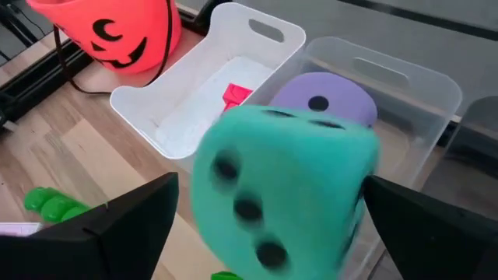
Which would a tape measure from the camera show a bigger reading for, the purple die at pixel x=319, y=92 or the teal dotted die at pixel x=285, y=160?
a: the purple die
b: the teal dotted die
a
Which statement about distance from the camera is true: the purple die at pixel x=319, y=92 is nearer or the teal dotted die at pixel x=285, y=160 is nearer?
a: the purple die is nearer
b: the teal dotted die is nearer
b
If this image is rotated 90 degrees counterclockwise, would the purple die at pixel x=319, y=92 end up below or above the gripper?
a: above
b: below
a
